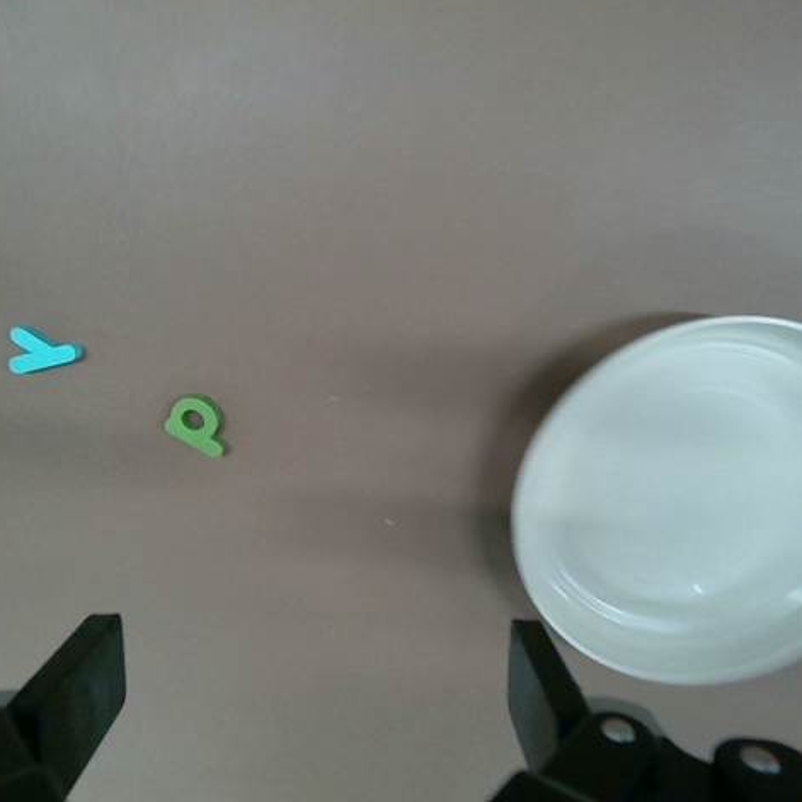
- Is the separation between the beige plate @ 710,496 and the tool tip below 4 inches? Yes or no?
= No.
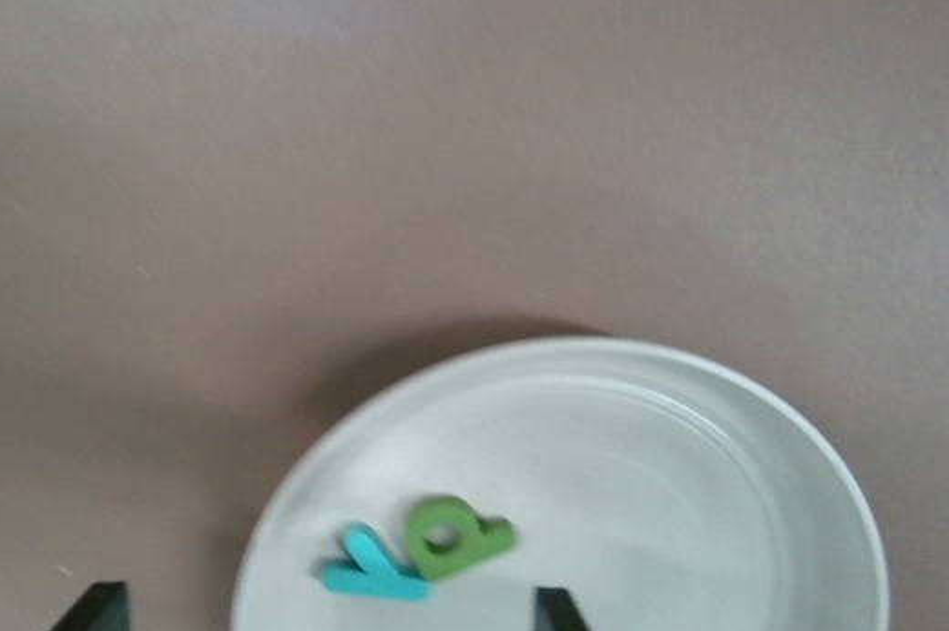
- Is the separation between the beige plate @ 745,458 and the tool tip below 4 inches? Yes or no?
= No.
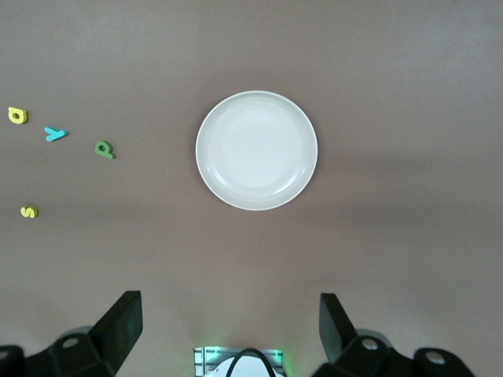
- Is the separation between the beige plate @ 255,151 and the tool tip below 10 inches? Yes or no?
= No.
